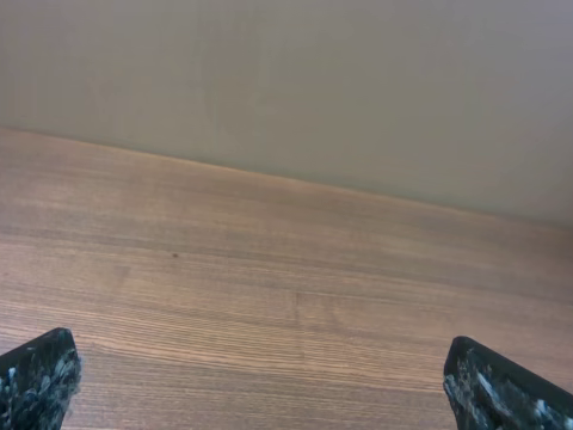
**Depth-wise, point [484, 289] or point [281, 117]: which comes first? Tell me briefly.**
Comparing point [484, 289] and point [281, 117], the smaller distance from the camera belongs to point [484, 289].

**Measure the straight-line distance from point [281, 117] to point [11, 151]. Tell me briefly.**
The 3D distance between point [281, 117] and point [11, 151] comes to 38.3 centimeters.

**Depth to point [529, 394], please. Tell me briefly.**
In this image, the depth of point [529, 394] is roughly 6.9 centimeters.

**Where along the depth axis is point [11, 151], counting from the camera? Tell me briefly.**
The depth of point [11, 151] is 50.4 centimeters.

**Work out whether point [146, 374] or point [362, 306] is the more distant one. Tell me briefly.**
Out of point [146, 374] and point [362, 306], the one further from the camera is point [362, 306].

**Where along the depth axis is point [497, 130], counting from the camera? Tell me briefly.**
From the lens, point [497, 130] is about 63.7 centimeters away.

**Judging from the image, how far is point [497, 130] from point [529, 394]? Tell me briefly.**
From point [497, 130] to point [529, 394] it is 66.1 centimeters.

